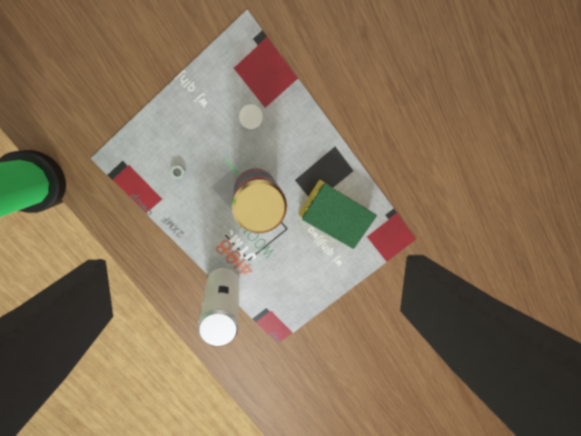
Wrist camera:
Q1. How far does the camera sit from the sponge at (x=337, y=214) (inches)? Leave out the unit.
A1. 18.9

Q2. Find which of the spot at pixel (x=427, y=45) and the can at (x=258, y=202) lies farther from the camera.
A2. spot at pixel (x=427, y=45)

Q3. Give me the range from the camera to the cap at (x=251, y=116). I need it in inches. Leave out the unit.
A3. 16.7

Q4. Give an estimate of the distance between the cap at (x=251, y=116) and the sponge at (x=337, y=214). I need it in inches. Leave out the unit.
A4. 7.5

Q5. Estimate how far the can at (x=258, y=202) lies from the nut at (x=173, y=173) in the physical scene. I need it in inches. Leave out the unit.
A5. 6.5

